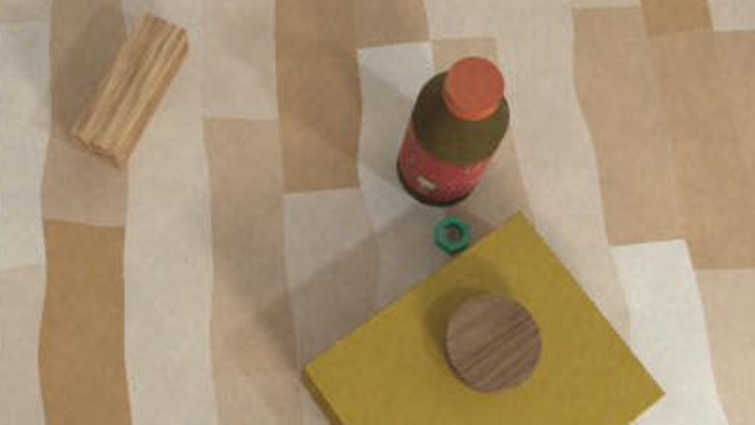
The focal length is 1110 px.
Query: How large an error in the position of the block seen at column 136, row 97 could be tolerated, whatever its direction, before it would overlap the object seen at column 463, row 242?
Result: 18.6 centimetres.
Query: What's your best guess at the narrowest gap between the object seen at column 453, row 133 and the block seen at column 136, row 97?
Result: 14.7 centimetres.
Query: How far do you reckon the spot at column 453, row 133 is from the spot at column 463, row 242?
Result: 10.3 centimetres.
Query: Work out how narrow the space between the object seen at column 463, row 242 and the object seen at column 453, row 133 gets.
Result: 0.8 centimetres.
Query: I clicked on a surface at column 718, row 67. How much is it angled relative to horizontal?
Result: 0°.
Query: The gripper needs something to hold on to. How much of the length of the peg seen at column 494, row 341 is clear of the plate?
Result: 1.3 centimetres.
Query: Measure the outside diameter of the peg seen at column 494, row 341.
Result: 5.0 centimetres.
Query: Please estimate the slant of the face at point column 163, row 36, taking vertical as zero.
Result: 90°.
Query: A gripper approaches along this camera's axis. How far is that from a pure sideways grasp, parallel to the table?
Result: 73°.
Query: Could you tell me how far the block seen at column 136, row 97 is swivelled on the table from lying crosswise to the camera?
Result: 66°.
